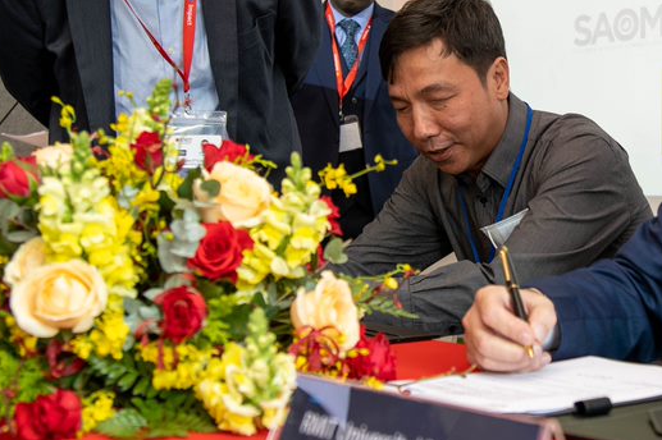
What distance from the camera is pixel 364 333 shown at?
127cm

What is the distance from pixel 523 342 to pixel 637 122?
161cm

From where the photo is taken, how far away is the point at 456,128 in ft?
7.57

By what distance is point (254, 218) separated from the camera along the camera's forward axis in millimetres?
1161

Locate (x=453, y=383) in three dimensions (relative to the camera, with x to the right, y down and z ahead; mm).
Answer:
(127, 167, 1267)

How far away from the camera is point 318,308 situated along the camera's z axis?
3.78 ft

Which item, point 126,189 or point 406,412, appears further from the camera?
point 126,189

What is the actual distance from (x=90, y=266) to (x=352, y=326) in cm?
24

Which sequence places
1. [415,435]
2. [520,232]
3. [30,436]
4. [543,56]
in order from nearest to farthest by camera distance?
[415,435], [30,436], [520,232], [543,56]

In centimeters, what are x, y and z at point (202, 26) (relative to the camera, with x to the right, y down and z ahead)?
(-24, -37, 234)

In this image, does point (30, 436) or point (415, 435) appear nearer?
point (415, 435)

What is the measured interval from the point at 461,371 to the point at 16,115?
16.1 ft

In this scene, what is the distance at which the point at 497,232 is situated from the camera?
7.01 ft

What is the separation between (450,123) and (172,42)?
21.6 inches

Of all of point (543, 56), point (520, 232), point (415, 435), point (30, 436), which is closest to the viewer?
point (415, 435)

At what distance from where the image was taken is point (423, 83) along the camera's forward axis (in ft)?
7.55

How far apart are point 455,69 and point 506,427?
1.64 metres

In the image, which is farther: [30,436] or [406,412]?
[30,436]

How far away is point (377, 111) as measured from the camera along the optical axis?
360cm

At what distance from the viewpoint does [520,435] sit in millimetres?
705

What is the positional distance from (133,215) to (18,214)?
0.11 metres

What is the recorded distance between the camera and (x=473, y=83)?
2310 mm

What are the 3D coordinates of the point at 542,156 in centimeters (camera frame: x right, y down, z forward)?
(40, -12, 231)
